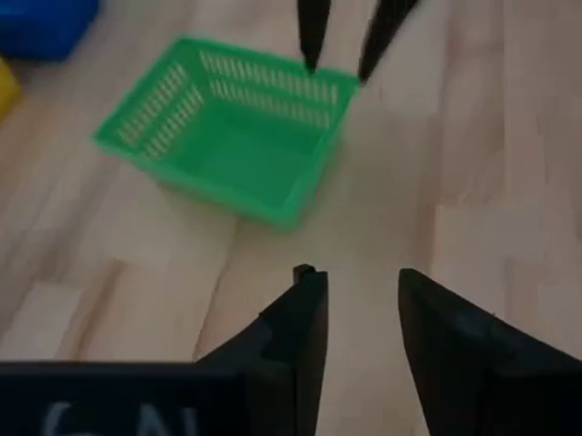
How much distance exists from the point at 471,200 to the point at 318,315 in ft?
0.756

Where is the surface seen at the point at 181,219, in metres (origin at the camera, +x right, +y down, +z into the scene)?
(-0.082, 0.001, 0.305)

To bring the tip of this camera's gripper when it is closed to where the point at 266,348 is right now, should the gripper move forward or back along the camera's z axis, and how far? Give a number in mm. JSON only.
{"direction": "back", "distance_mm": 45}

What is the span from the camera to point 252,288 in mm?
271

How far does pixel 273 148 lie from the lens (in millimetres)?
321

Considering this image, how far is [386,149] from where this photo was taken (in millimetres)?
304

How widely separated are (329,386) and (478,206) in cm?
16.1

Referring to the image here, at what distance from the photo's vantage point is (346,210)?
0.938 feet

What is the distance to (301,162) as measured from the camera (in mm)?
310

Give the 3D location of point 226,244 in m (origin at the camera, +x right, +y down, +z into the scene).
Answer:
(-0.046, 0.019, 0.289)

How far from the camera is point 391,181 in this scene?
0.952 feet

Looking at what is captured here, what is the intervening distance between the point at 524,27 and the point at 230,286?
1.135ft

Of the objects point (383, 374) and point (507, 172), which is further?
point (507, 172)

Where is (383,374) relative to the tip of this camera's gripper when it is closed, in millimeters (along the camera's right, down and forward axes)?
(34, 75, 124)

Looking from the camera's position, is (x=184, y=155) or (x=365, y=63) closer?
(x=365, y=63)

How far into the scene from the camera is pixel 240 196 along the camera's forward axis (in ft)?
0.809

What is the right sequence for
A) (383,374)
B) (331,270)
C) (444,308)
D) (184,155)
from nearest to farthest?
(444,308) < (383,374) < (331,270) < (184,155)

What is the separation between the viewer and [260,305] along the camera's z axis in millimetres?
264

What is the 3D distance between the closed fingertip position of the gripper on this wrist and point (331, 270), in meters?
0.160

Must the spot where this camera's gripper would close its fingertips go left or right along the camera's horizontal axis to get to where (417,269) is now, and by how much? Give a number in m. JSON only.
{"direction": "right", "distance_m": 0.064}

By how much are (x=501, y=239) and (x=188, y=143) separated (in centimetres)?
25.4

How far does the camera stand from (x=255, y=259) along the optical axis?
280 millimetres

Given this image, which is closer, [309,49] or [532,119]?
[309,49]

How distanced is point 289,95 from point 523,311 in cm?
21.9

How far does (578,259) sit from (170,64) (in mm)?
317

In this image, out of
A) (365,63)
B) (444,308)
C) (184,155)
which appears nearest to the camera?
(444,308)

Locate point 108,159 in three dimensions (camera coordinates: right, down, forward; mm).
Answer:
(-151, -49, 343)
